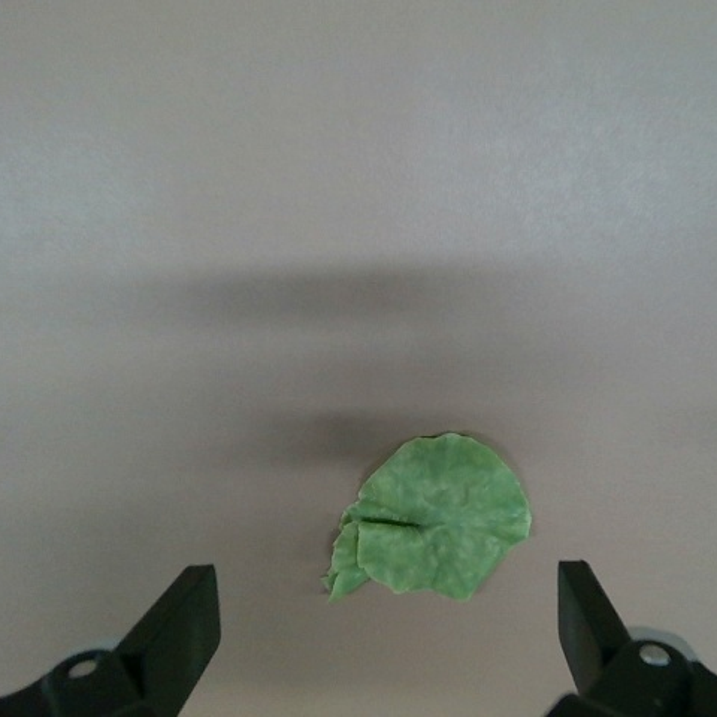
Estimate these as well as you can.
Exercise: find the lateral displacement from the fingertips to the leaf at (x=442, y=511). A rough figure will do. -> From here, 2 centimeters to the right.
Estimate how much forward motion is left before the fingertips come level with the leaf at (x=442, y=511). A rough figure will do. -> 20 centimeters or so.
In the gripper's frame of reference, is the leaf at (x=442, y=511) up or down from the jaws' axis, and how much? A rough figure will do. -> Go 6 centimeters down.
